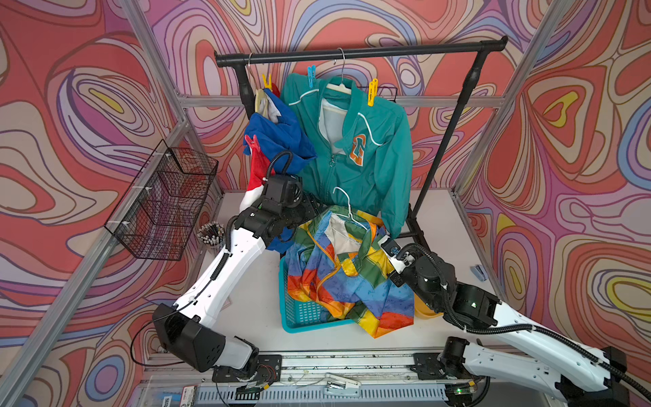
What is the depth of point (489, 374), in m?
0.599
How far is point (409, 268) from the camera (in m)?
0.590
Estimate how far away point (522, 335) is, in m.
0.449
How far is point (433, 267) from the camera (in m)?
0.436
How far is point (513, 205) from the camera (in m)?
0.889
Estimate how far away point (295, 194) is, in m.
0.580
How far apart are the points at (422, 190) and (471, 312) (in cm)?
55.6
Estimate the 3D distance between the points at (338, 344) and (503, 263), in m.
0.692
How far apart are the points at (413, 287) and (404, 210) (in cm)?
23.3
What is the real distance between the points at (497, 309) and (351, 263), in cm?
36.1
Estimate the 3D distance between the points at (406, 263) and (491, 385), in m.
0.512
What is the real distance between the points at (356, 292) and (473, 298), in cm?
31.9
